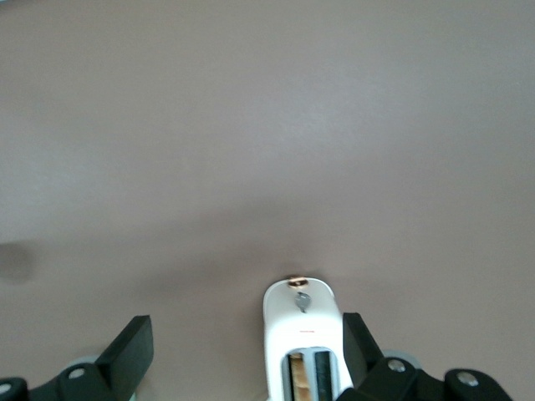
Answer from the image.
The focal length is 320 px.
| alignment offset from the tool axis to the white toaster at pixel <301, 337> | right by 2.4 inches / down by 7.0 inches |
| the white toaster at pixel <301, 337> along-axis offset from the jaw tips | 11.6 inches |
